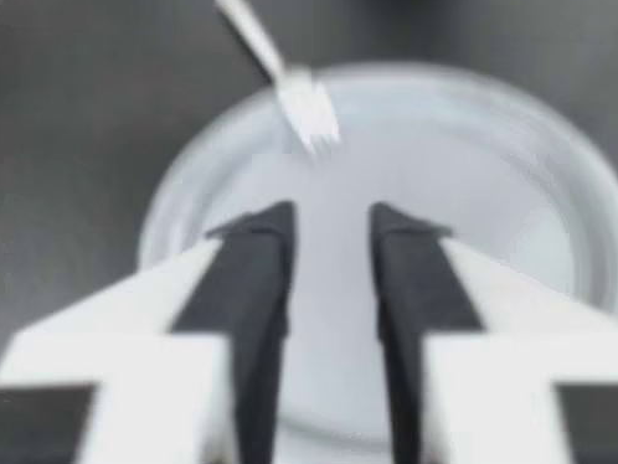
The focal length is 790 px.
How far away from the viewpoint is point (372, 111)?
0.483 metres

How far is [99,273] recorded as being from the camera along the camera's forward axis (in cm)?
44.2

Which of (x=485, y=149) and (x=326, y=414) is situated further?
(x=485, y=149)

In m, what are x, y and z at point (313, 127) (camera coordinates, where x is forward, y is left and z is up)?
(0.479, -0.003, 0.064)

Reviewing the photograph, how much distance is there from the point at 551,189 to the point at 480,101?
0.075 meters

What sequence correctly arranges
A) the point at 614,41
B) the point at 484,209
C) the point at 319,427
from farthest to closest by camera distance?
the point at 614,41 → the point at 484,209 → the point at 319,427

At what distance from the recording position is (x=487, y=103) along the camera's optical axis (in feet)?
1.546

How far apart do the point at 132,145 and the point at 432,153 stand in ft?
0.614

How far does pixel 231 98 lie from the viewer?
1.693ft

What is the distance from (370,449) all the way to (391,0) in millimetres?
330

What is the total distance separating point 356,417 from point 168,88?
26.6 centimetres

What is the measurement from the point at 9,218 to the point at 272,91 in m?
0.180

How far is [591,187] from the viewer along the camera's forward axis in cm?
41.9

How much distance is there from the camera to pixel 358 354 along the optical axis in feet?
1.293

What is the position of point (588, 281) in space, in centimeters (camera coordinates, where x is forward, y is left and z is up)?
(39.8, -14.2, -2.5)

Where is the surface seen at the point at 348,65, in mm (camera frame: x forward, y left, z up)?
(522, -26, 111)

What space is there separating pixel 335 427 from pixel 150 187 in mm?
189

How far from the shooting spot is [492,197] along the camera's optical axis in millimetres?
440

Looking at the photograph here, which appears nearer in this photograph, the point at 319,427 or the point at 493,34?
the point at 319,427

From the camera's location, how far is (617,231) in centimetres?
40.5

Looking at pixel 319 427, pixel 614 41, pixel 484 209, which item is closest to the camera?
pixel 319 427

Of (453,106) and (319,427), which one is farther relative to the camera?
(453,106)

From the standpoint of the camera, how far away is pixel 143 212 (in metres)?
0.466
